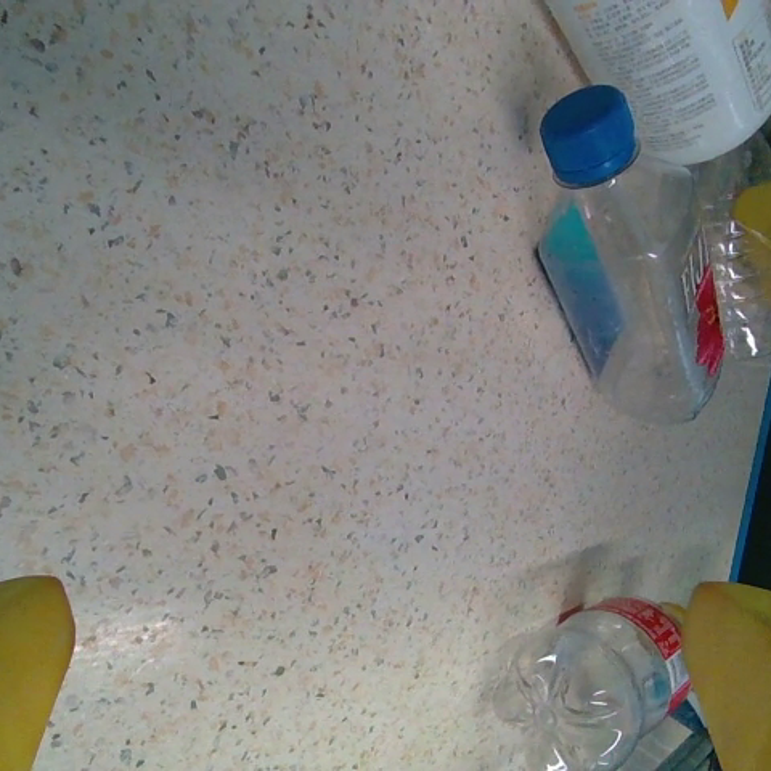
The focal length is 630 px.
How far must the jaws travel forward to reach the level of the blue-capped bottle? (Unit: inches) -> 7 inches
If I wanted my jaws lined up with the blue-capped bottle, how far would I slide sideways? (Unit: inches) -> right by 4 inches
